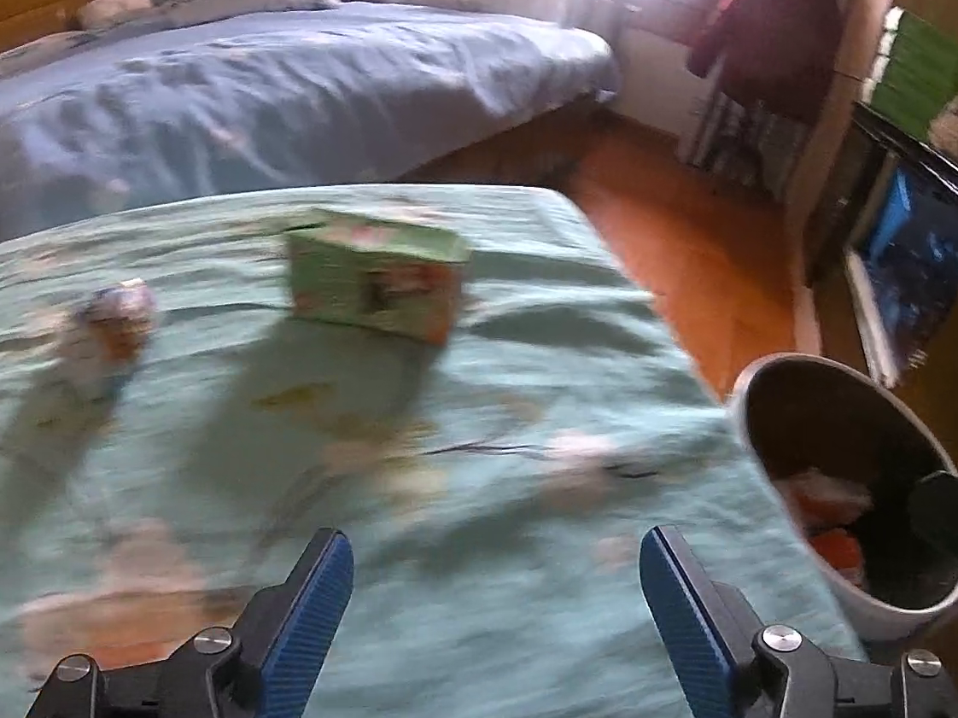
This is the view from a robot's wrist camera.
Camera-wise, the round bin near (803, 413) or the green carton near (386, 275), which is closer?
The green carton.
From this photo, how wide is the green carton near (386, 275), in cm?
5.1 centimetres.
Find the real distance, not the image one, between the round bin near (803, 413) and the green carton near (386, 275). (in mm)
309 millimetres.
